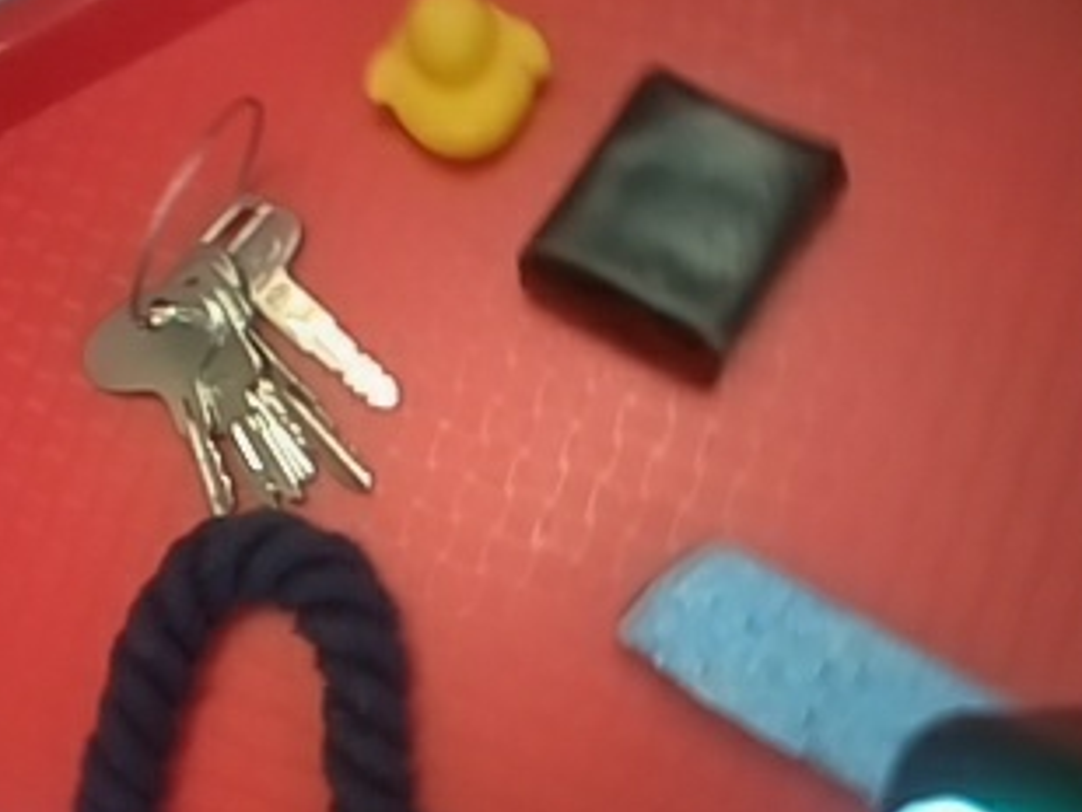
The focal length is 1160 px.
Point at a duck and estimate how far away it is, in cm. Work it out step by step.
Location: (460, 75)
Endpoints: (413, 142), (501, 10)
Size in pixels = √((501 - 413)² + (142 - 10)²) = 159 px
True size ≈ 3.1 cm
Distance from the camera = focal length · true size / size in pixels = 1160 · 3.1 / 159 = 22.6 cm
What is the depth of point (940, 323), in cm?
22.3
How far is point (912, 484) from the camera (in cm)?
21.9
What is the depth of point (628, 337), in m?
0.228
